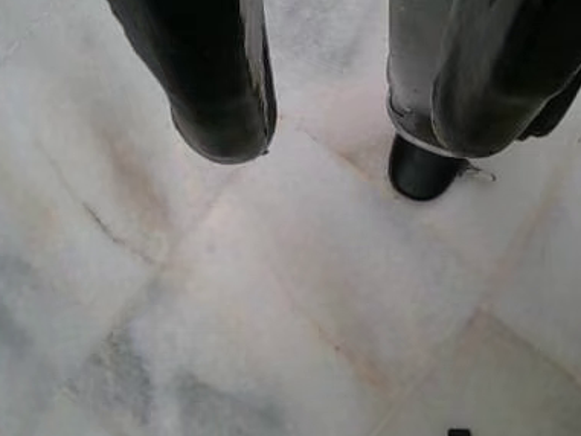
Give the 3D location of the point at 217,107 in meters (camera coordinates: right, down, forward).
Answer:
(-0.009, -0.014, 0.078)

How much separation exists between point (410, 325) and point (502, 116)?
50.5 centimetres

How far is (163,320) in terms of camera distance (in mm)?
596

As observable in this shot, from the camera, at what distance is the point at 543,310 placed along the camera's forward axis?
547mm

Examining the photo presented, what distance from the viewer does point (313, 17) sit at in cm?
56.9

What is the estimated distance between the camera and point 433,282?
562mm

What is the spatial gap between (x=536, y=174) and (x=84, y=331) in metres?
0.452

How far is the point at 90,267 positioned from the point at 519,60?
58.2 cm

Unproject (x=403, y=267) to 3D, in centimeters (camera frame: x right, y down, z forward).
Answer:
(10.6, 4.6, 56.6)

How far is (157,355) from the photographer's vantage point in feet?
1.956

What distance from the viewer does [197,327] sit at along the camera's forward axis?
592 millimetres

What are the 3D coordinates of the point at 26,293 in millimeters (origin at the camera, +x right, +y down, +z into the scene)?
(-252, 72, 611)

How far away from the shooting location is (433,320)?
22.08 inches

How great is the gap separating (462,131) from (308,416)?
52.8 cm

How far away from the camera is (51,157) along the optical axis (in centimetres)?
61.2

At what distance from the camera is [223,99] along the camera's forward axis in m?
0.076

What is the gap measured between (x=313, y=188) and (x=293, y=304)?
0.110 meters

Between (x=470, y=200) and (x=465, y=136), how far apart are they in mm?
490
